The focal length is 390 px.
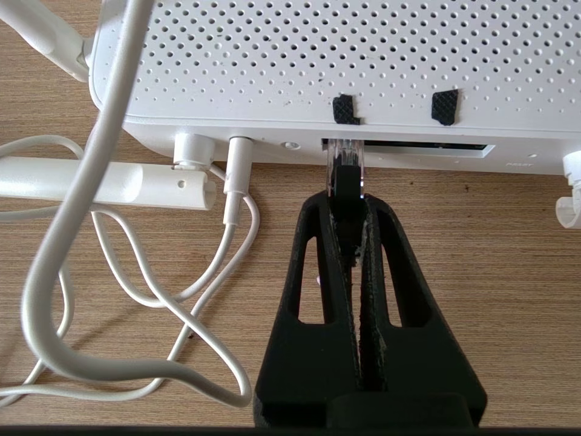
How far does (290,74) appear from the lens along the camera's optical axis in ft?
0.406

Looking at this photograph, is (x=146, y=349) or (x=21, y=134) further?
(x=21, y=134)

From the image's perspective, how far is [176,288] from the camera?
0.159 metres

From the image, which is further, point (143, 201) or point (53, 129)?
point (53, 129)

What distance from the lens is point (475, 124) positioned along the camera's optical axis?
11.5cm

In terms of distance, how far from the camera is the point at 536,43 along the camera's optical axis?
11.6 centimetres

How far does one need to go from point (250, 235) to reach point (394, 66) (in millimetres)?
80

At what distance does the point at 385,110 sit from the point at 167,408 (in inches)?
5.31

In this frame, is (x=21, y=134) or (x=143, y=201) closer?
(x=143, y=201)

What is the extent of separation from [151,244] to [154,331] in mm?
35

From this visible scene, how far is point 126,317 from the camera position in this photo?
6.28 inches

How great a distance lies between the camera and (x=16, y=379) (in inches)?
6.36

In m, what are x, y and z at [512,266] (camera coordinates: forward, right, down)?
(0.143, 0.084, 0.018)

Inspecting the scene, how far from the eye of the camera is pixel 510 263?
14.3cm

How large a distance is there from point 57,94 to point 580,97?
0.203m

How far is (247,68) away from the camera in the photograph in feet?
0.413

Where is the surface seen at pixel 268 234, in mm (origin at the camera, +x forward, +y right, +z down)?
(157, -9, 6)
